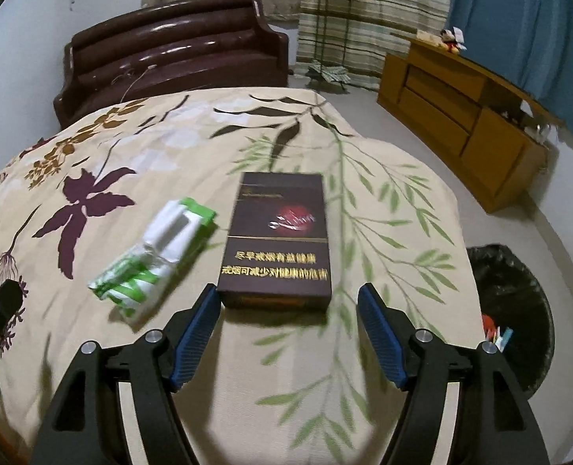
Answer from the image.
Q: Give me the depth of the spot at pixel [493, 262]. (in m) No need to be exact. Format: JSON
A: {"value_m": 0.27}
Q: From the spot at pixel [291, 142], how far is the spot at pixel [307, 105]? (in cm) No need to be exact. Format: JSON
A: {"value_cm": 15}
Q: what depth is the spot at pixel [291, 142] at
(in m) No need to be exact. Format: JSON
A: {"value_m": 0.22}
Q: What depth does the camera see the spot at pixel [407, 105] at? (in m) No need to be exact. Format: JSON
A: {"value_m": 1.44}
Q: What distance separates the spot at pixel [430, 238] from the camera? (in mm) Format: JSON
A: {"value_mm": 150}
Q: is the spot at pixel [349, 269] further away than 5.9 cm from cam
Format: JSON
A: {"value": true}
